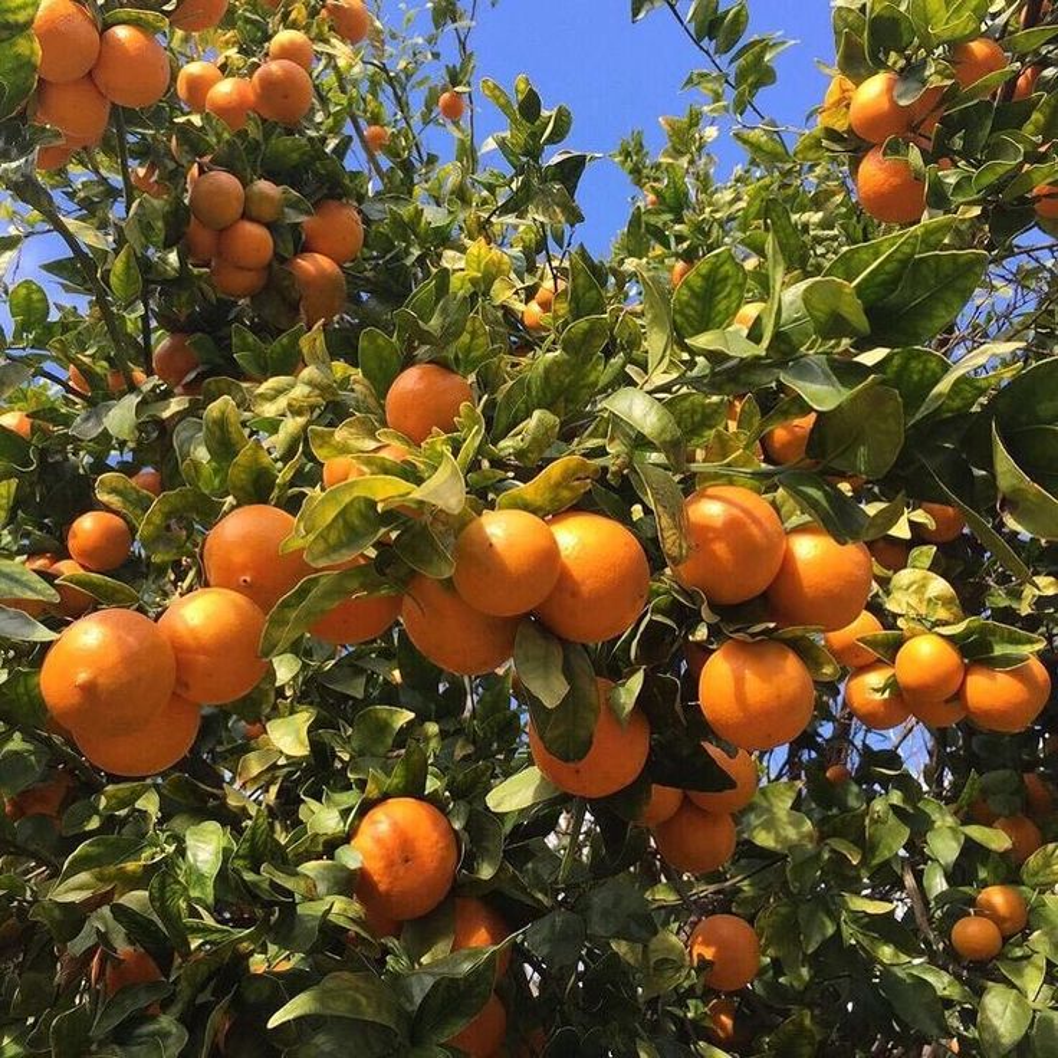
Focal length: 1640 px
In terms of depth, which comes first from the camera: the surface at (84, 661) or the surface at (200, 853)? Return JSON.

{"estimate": "surface at (84, 661)"}

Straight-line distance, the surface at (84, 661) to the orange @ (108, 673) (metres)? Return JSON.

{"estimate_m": 0.016}

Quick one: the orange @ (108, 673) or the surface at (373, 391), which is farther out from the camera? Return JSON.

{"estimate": "surface at (373, 391)"}

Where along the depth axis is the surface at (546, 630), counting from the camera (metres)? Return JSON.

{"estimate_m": 0.843}

